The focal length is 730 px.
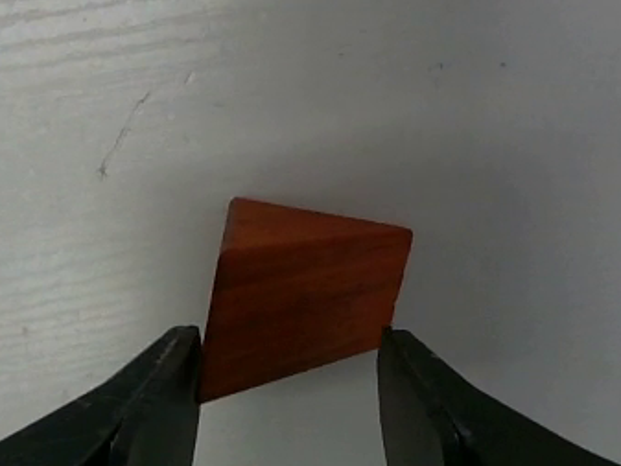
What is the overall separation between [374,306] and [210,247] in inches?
1.51

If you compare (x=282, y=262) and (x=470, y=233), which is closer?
(x=282, y=262)

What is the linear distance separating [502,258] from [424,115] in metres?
0.04

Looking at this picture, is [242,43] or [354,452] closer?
[242,43]

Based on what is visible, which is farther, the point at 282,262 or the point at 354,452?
the point at 354,452

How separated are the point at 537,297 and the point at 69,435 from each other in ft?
0.38

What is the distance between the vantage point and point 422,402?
0.334ft

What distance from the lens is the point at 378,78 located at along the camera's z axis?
154mm

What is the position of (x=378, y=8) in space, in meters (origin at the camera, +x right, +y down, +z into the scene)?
(0.014, -0.046, 0.150)

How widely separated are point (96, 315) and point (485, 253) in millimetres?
89

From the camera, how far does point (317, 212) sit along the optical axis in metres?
0.16

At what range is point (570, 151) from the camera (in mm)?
161

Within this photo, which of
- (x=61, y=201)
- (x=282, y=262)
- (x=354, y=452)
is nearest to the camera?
(x=282, y=262)

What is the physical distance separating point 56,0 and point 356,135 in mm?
67

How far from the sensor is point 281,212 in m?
0.15

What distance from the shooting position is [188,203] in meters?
0.16

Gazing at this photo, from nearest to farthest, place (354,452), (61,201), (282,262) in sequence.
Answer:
(282,262)
(61,201)
(354,452)

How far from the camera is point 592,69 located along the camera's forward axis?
0.513 feet

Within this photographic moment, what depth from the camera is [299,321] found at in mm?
140

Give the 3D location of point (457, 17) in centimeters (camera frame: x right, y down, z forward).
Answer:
(3.0, -4.4, 15.1)

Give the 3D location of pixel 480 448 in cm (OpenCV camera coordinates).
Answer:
(1.9, 2.5, 8.3)

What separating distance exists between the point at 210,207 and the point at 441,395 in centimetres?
7.5

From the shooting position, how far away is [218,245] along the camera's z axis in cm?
16.1
